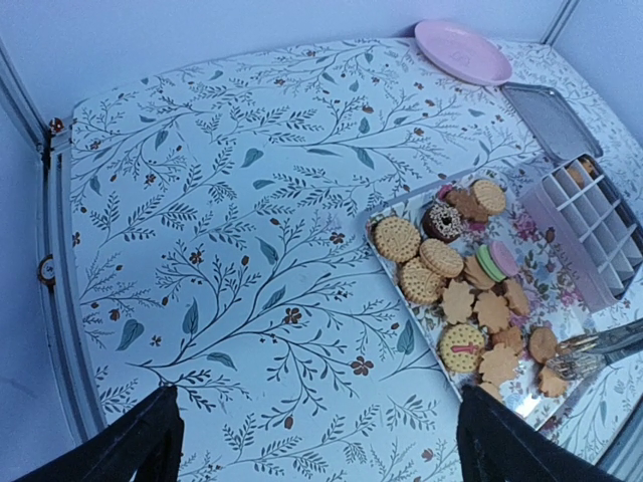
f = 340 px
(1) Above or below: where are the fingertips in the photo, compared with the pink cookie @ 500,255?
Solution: Below.
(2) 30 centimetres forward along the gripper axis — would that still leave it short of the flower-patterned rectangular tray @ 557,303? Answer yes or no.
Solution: No.
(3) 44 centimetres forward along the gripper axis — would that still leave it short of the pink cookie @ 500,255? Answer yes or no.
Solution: No.
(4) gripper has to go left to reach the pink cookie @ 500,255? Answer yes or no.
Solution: No.
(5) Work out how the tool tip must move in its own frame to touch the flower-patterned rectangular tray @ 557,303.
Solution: Right: 27.9 centimetres, down: 12.7 centimetres, forward: 20.4 centimetres.
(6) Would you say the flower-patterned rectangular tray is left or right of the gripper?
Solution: right
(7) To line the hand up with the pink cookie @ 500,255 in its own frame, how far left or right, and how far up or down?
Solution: Right: 19.2 centimetres, down: 7.3 centimetres.
